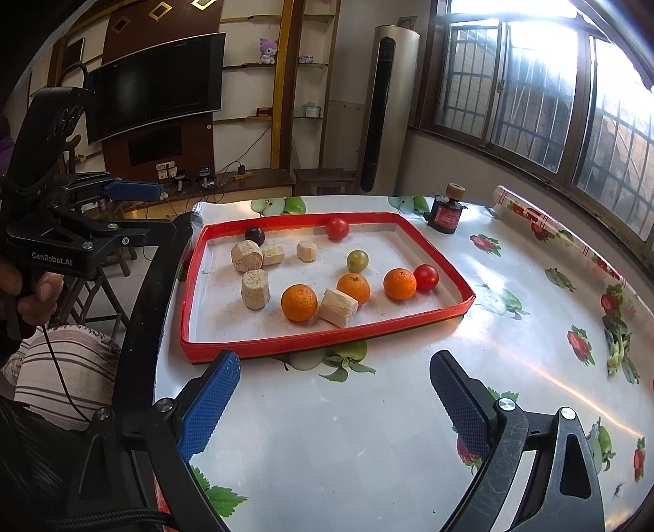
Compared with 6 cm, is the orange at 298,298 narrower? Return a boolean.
True

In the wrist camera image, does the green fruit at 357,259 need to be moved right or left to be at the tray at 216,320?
Left

